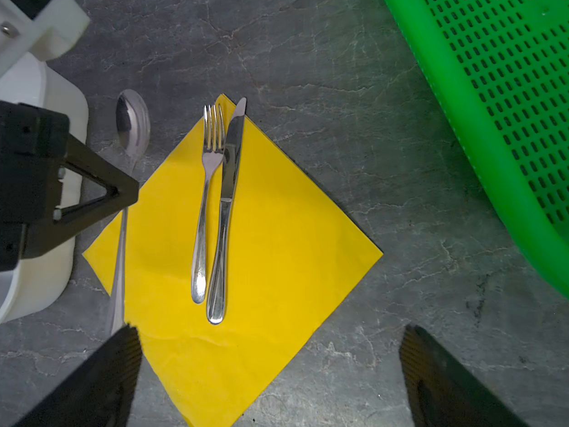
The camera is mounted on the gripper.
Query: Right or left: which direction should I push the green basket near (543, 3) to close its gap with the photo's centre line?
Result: left
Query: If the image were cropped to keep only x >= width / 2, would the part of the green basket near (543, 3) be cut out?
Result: no
